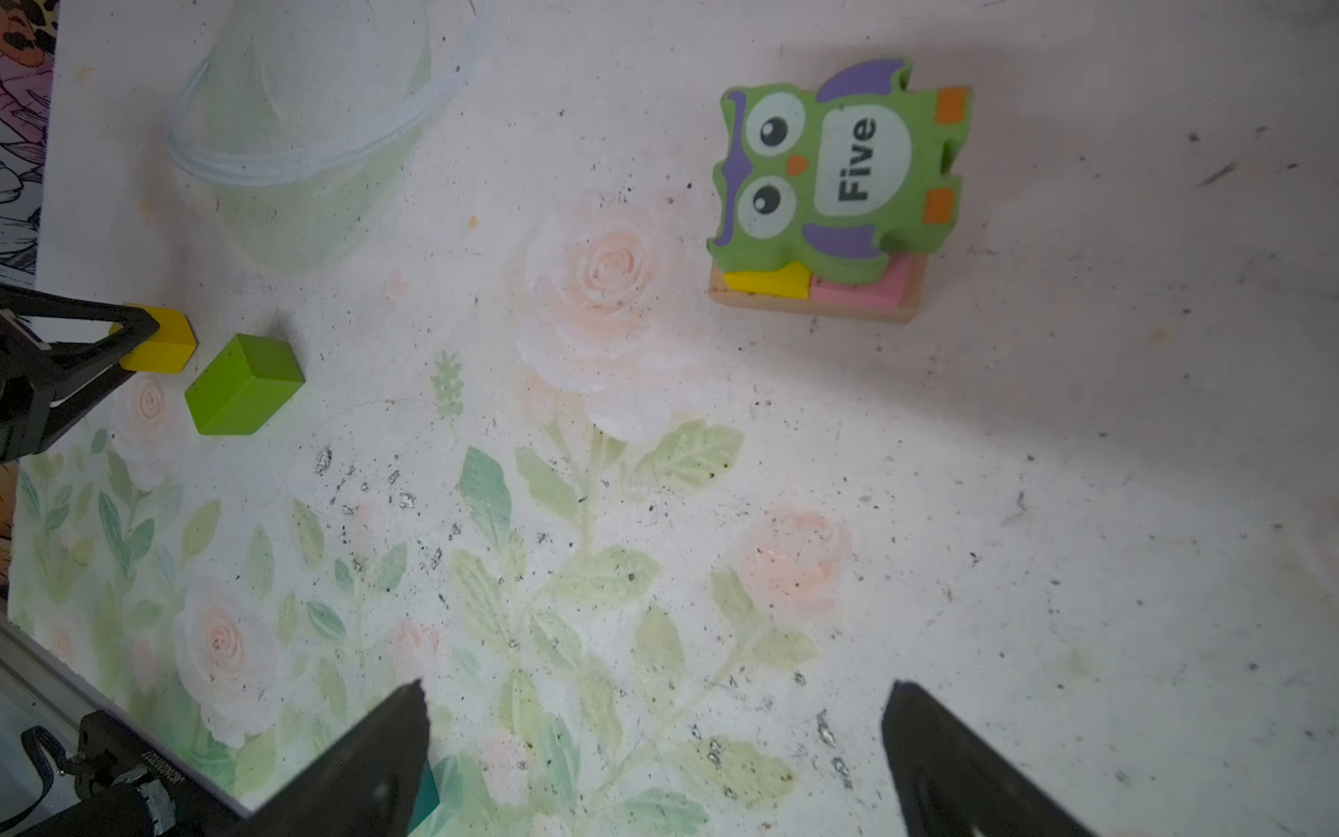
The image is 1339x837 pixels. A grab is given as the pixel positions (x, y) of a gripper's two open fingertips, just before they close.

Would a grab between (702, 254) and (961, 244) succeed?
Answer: Yes

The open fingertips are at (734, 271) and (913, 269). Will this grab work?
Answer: No

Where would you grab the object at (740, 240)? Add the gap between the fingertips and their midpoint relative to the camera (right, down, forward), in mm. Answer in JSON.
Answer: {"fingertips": [[709, 227], [960, 228]], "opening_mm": 84, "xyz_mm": [59, -71, 165]}

